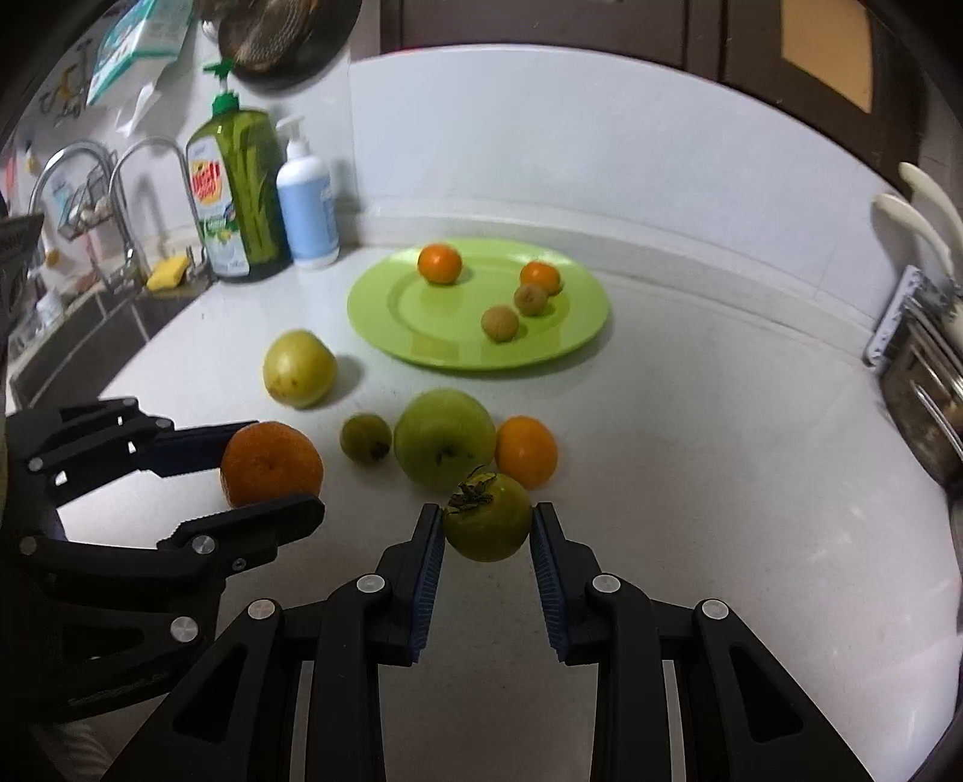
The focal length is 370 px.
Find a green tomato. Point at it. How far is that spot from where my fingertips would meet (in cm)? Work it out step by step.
Where the fingertips would meet: pixel (489, 515), depth ≈ 12.9 cm
Green tomato: pixel (489, 511), depth ≈ 10.8 cm
Forward = object depth - fingertip depth = 10.8 - 12.9 = -2.1 cm
Right of the fingertips ≈ 0.0 cm
Down from the fingertips ≈ -0.7 cm
Distance = √(forward² + right² + down²) = √((-2.1)² + 0.0² + (-0.7)²) = 2.2 cm
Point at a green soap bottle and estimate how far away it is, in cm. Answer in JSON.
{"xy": [235, 159], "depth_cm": 25.3}
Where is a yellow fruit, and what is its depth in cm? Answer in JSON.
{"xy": [299, 365], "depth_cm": 19.8}
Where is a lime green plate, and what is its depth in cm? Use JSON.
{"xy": [419, 321], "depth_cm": 28.6}
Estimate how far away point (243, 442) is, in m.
0.111
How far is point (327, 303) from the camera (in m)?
0.321
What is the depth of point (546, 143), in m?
0.301
